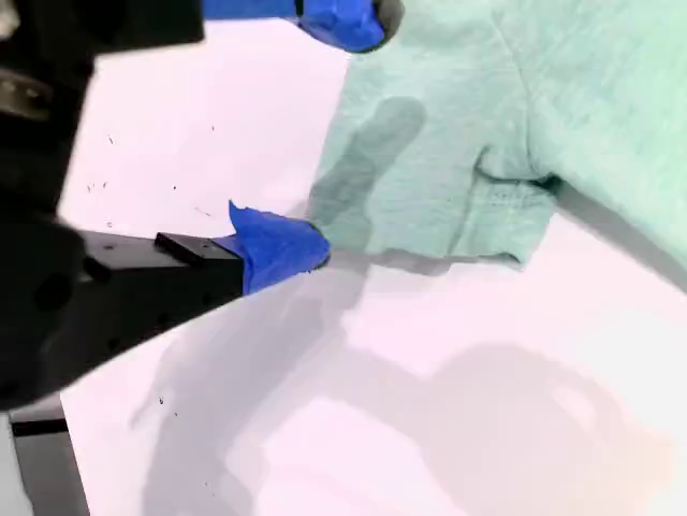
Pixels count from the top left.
- depth at the spot at (379, 435): 13.1 cm
- real distance the spot at (559, 489) to the spot at (555, 450): 0.8 cm
- distant one of the spot at (183, 490), the spot at (555, 450): the spot at (183, 490)
- nearer item, the spot at (559, 489) vs the spot at (297, 405): the spot at (559, 489)
